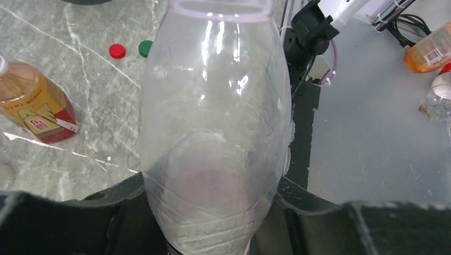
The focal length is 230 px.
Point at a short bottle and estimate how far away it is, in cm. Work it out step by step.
Pixel: (36, 107)
Opposite edges: (16, 125), (49, 79)
Apparent span = sqrt((49 - 16)^2 + (125 - 79)^2) = 57 px
Physical span: about 8.0 cm
Distance = focal length * physical span / apparent span = 230 * 8.0 / 57 = 32.3 cm
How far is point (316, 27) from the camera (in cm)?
43.3
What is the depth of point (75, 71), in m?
0.45
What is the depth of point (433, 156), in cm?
56.2
